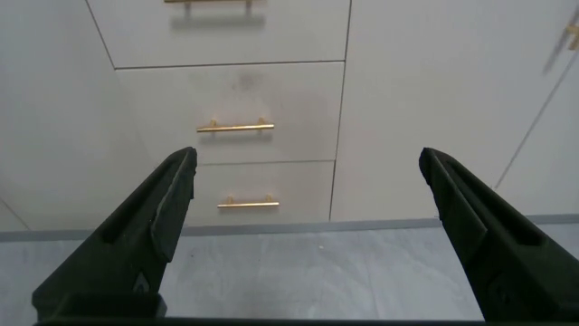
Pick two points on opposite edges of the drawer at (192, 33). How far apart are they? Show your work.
Actual span ≈ 39.1 cm
Opposite edges: (101, 33), (346, 33)
Span in the image = 346 − 101 = 245 px
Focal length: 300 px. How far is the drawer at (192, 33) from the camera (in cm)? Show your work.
Depth = focal length × actual span / span in the image = 300 × 39.1 / 245 = 47.9 cm
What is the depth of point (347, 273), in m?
0.782
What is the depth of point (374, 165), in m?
0.656
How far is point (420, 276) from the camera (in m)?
0.776
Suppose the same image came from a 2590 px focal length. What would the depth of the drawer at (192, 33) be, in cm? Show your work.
Depth = focal length × actual span / span in the image = 2590 × 39.1 / 245 = 413.3 cm
